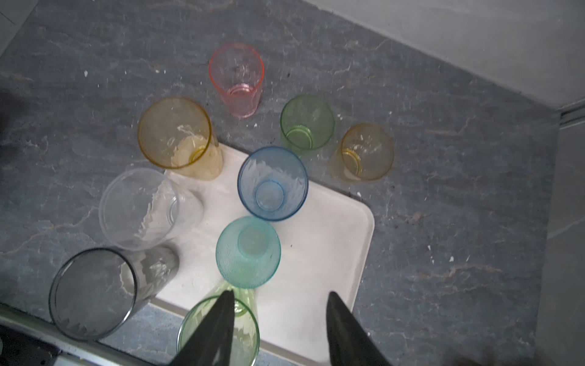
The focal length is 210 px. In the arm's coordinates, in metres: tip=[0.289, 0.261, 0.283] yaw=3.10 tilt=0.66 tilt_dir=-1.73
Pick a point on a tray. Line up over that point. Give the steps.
Tray: pixel (326, 237)
Going straight down, the gripper lands at: (271, 254)
Error right in the picture ~ 0.103 m
Error up in the picture ~ 0.014 m
Picture right, in the arm's axes = (cos(yaw), sin(yaw)) = (cos(3.10), sin(3.10)) = (-0.999, 0.042)
Picture up, in the arm's axes = (-sin(yaw), cos(yaw)) = (-0.042, -0.999)
Move = error right * picture right + error up * picture up = 0.103 * (-0.999, 0.042) + 0.014 * (-0.042, -0.999) = (-0.103, -0.010) m
Target = tip + move = (0.289, 0.261) + (-0.103, -0.010) = (0.186, 0.251) m
Length of the move = sqrt((-0.103)**2 + (-0.010)**2) = 0.103 m
Lined up before moving (within 0.02 m)? 0.103 >= 0.02, so no
